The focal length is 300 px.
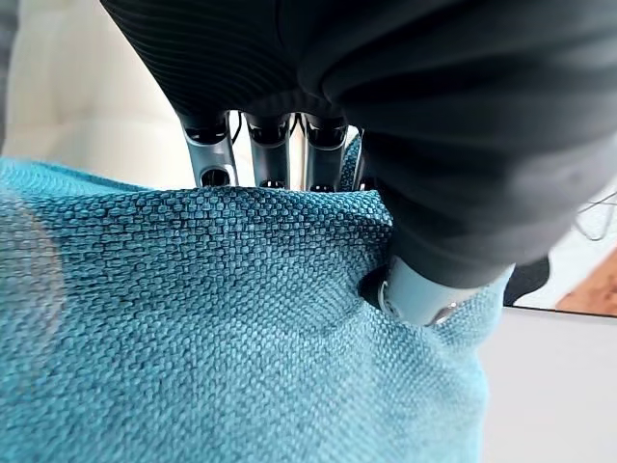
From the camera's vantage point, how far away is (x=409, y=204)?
6.8cm

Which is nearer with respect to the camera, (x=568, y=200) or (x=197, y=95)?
(x=568, y=200)

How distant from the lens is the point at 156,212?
3.56 inches

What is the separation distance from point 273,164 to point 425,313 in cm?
9.4

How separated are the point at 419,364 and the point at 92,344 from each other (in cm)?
12.1

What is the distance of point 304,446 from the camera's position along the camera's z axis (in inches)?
4.43

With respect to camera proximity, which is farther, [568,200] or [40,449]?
[40,449]

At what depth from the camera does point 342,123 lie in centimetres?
12.6

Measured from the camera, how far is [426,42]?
0.143 feet

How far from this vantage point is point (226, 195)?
0.307ft

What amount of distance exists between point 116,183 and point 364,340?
13.3 cm

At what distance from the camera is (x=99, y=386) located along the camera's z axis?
95mm

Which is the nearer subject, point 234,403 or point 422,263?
point 422,263

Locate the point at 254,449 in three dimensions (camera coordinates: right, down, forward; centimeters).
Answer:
(-2.1, 7.0, 10.6)

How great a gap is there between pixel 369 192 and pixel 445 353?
78mm

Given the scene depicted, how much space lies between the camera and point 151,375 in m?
0.10

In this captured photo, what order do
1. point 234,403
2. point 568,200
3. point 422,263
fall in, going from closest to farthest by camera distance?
point 568,200
point 422,263
point 234,403

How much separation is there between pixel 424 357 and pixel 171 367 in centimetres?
9.9

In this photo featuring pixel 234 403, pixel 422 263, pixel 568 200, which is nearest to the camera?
pixel 568 200

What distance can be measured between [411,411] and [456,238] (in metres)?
0.10

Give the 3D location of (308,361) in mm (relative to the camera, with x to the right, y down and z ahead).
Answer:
(-3, 42, 112)

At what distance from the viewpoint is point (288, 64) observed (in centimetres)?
7.2

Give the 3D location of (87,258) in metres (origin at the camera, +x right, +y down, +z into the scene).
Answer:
(-0.070, 0.003, 0.093)
